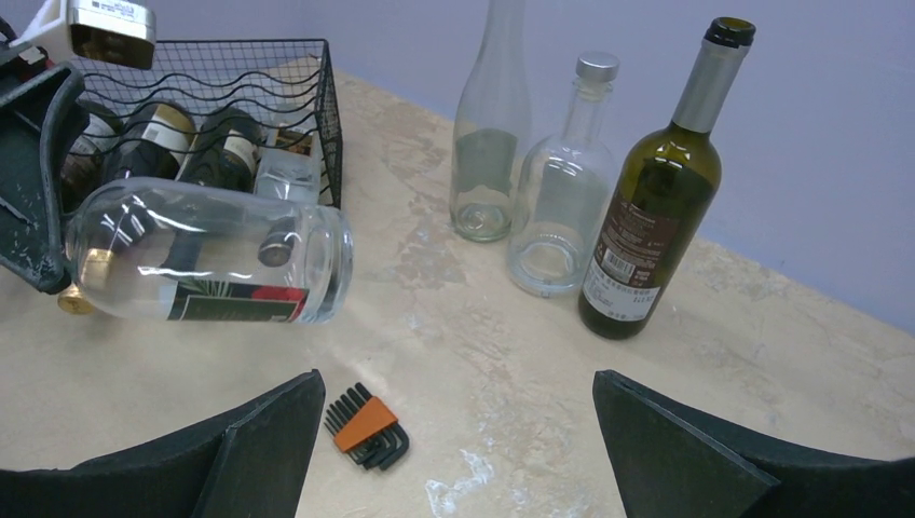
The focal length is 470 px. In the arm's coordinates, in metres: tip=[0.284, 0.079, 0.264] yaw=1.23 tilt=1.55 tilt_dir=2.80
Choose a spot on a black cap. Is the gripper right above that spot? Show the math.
Black cap: at (732, 31)
Where the gripper would land: below the picture
Offset right in the picture ≈ 0.169 m
Offset up in the picture ≈ 0.226 m
Picture right, in the arm's axes = (cos(yaw), sin(yaw)) = (cos(1.23), sin(1.23)) = (0.334, 0.942)
Picture up, in the arm's axes = (-sin(yaw), cos(yaw)) = (-0.942, 0.334)
Move = offset right × picture right + offset up × picture up = 0.169 × (0.334, 0.942) + 0.226 × (-0.942, 0.334) = (-0.156, 0.235) m
New position = tip + move = (0.284, 0.079) + (-0.156, 0.235) = (0.128, 0.314) m
Length of the move = √((-0.156)² + 0.235²) = 0.282 m
Lined up (within 0.02 m)? 0.282 ≥ 0.02, so no
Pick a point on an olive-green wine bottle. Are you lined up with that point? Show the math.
Olive-green wine bottle: at (668, 182)
Where the gripper would land: below the picture
Offset right in the picture ≈ 0.160 m
Offset up in the picture ≈ 0.211 m
Picture right, in the arm's axes = (cos(yaw), sin(yaw)) = (cos(1.23), sin(1.23)) = (0.334, 0.942)
Picture up, in the arm's axes = (-sin(yaw), cos(yaw)) = (-0.942, 0.334)
Move = offset right × picture right + offset up × picture up = 0.160 × (0.334, 0.942) + 0.211 × (-0.942, 0.334) = (-0.145, 0.221) m
New position = tip + move = (0.284, 0.079) + (-0.145, 0.221) = (0.139, 0.300) m
Length of the move = √((-0.145)² + 0.221²) = 0.264 m
Lined up (within 0.02 m)? 0.264 ≥ 0.02, so no
